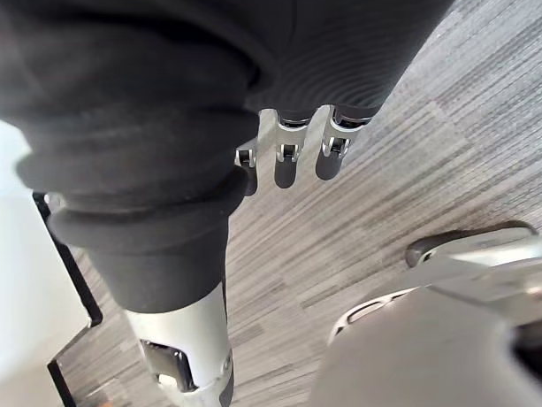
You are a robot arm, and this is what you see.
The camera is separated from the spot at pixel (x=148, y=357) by 75 mm.
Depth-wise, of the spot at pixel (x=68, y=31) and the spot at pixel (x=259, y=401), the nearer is the spot at pixel (x=68, y=31).
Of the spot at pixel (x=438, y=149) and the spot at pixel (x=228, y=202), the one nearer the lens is the spot at pixel (x=228, y=202).
